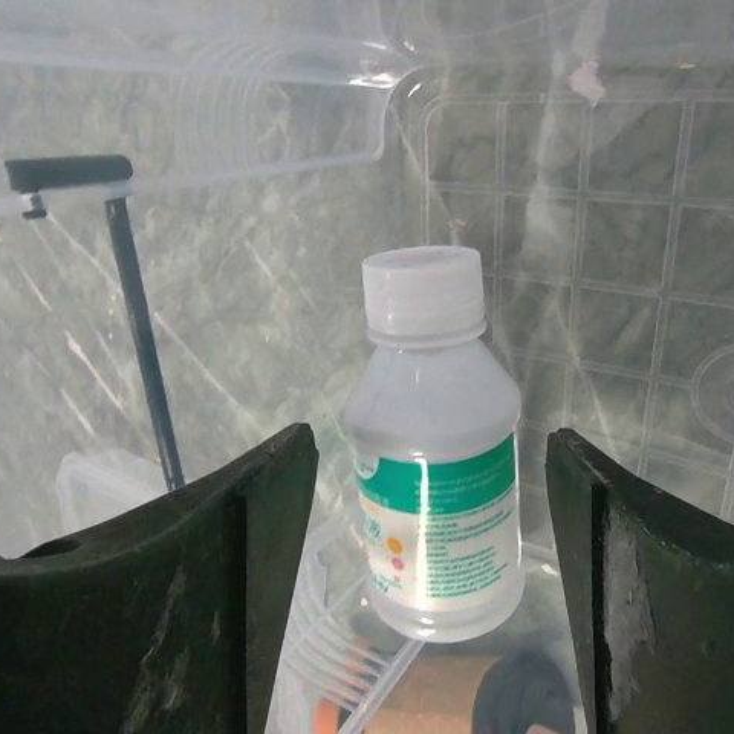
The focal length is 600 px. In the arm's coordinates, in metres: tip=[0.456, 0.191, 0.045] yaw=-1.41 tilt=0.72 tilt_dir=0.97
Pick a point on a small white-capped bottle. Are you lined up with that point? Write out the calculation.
Small white-capped bottle: pixel (435, 405)
Spot straight below the gripper: (442, 430)
Gap right in the picture ≈ 0.002 m
Gap up in the picture ≈ 0.011 m
Picture right, in the arm's axes = (cos(yaw), sin(yaw)) = (cos(-1.41), sin(-1.41)) = (0.160, -0.987)
Picture up, in the arm's axes = (-sin(yaw), cos(yaw)) = (0.987, 0.160)
Move = gap right · picture right + gap up · picture up = 0.002 · (0.160, -0.987) + 0.011 · (0.987, 0.160) = (0.011, 0.000) m
Target = tip + move = (0.456, 0.191) + (0.011, 0.000) = (0.467, 0.191) m
Length of the move = √(0.011² + 0.000²) = 0.011 m
Lined up (within 0.02 m)? 0.011 < 0.02, so yes
